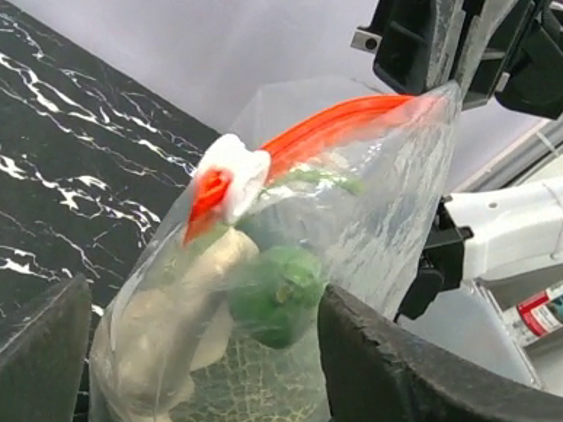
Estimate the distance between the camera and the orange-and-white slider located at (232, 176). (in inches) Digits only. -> 6.2
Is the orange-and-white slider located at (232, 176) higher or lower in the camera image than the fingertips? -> higher
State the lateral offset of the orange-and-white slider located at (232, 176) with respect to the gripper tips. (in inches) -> right by 0.3
